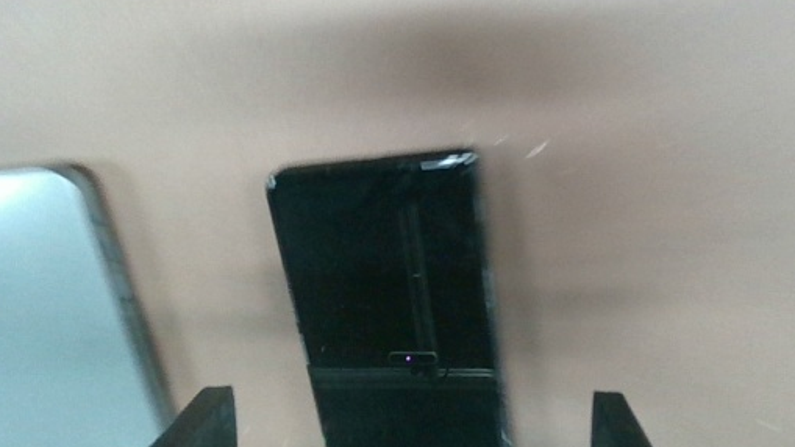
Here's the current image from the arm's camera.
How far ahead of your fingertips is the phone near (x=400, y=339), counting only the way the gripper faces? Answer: 1.9 inches.
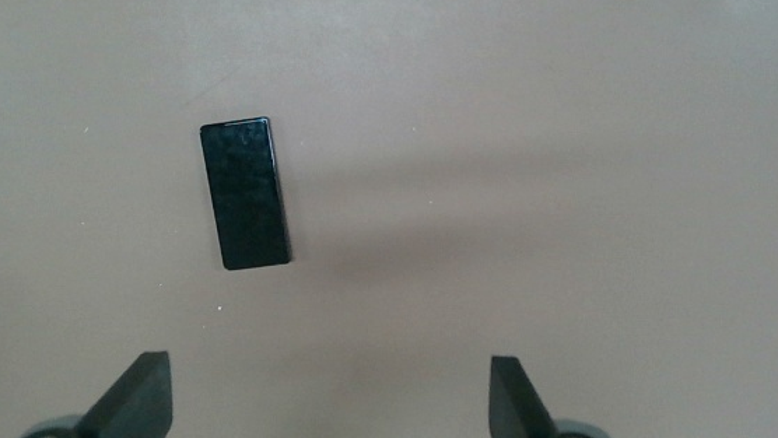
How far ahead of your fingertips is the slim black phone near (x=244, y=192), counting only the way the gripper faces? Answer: 16.0 inches.
